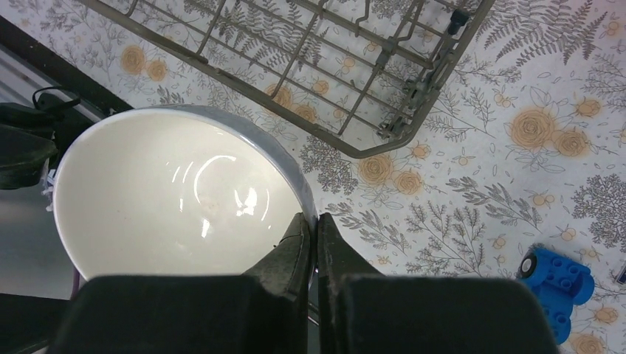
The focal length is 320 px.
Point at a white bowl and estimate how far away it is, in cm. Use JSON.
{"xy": [183, 191], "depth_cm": 17.9}
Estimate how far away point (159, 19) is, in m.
0.422
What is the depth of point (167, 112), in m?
0.118
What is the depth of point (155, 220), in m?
0.177
